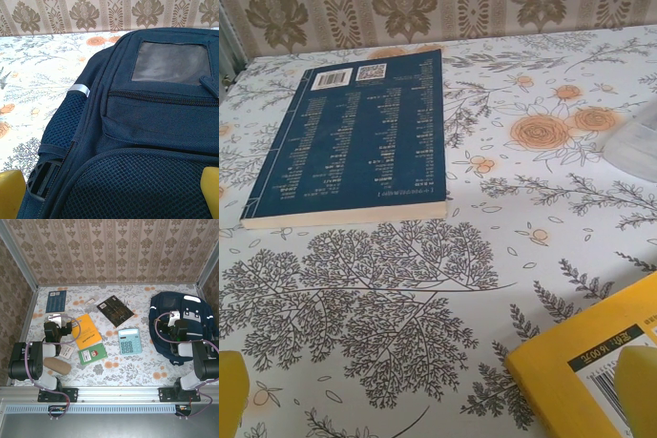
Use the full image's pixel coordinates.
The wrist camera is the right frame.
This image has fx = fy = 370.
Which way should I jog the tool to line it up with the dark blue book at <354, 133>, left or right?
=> Looks like left.
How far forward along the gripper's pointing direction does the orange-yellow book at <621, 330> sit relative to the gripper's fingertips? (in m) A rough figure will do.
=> 0.05 m from the fingertips.
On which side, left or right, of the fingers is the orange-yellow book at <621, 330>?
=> Easy: right.
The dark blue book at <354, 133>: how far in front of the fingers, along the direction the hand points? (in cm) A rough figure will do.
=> Roughly 20 cm.
